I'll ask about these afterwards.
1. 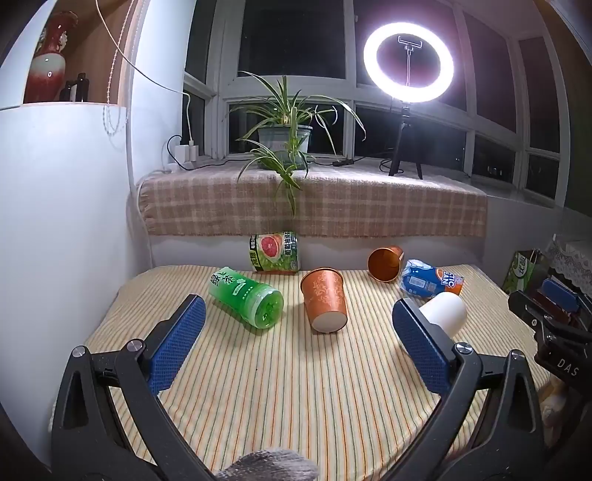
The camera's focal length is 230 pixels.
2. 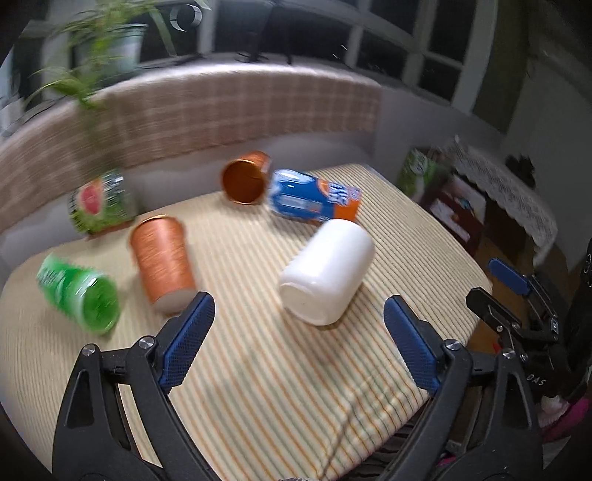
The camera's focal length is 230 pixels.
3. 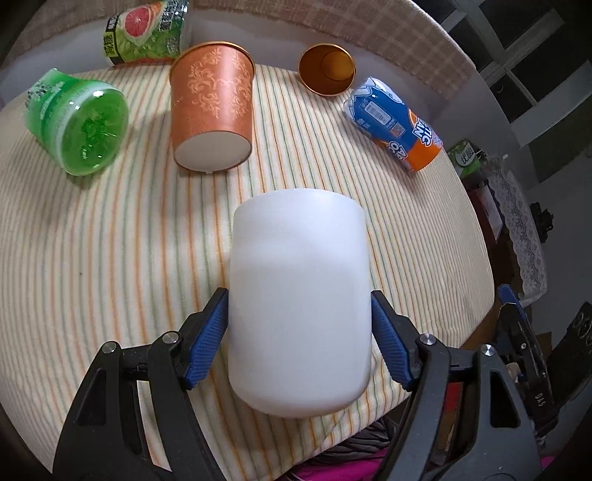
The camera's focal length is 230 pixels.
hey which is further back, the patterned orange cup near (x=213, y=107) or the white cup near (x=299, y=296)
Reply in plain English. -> The patterned orange cup is further.
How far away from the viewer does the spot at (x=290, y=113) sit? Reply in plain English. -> The spot at (x=290, y=113) sits about 21.4 centimeters away.
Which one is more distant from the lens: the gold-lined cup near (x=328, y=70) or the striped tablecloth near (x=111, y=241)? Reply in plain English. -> The gold-lined cup is farther.
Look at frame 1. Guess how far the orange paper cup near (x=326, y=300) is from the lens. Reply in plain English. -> Somewhere near 30.3 centimeters.
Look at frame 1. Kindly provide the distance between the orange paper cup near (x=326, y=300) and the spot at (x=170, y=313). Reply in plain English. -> 25.6 centimeters or so.
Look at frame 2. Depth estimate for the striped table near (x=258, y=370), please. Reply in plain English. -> Looks like 18.1 centimeters.
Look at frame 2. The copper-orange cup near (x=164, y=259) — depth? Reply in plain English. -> Estimated at 18.4 centimeters.
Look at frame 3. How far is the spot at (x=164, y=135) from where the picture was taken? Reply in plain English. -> About 14.7 centimeters.
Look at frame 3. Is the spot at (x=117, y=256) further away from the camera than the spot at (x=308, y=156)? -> no
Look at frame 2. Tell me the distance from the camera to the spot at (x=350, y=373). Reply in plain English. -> The depth is 18.9 centimeters.
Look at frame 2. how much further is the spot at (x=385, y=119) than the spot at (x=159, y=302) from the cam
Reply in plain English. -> About 34.7 centimeters further away.
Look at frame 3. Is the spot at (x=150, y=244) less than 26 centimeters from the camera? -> yes
